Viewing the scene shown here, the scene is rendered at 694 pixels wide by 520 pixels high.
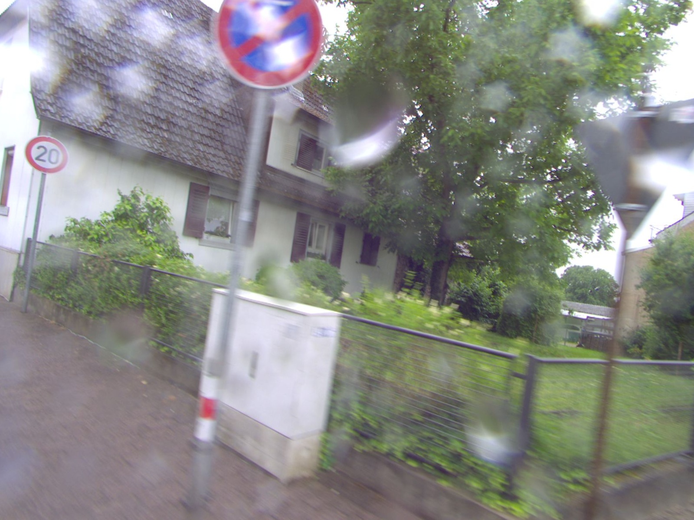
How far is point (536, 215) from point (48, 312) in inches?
378

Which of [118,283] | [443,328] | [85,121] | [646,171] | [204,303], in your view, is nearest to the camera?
[646,171]

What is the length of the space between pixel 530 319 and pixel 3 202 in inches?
655

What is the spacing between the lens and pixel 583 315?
32972 mm

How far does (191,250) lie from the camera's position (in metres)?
10.7

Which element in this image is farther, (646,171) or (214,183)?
(214,183)

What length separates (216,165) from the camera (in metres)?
11.1

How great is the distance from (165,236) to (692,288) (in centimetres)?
1588

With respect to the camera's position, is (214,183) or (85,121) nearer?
(85,121)

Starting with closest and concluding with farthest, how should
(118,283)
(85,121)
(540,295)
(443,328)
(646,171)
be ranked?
1. (646,171)
2. (118,283)
3. (85,121)
4. (443,328)
5. (540,295)

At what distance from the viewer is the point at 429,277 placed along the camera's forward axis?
58.3 ft

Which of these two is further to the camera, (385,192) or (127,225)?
(385,192)

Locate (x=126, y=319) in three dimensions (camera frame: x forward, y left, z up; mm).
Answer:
(5564, 2816, -734)

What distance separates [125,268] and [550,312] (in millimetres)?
15392

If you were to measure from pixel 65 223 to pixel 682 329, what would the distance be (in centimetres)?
1831

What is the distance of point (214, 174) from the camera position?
1047 cm

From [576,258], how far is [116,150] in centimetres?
1491

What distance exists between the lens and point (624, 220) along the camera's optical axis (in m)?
2.36

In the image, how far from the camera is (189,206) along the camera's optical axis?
34.6 feet

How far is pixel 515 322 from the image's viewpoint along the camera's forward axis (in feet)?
54.7

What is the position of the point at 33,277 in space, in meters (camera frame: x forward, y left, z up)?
(7.79, 5.54, -0.31)

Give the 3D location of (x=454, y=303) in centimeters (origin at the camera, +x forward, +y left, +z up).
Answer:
(1851, -471, -184)

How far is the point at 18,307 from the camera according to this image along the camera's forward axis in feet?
26.0
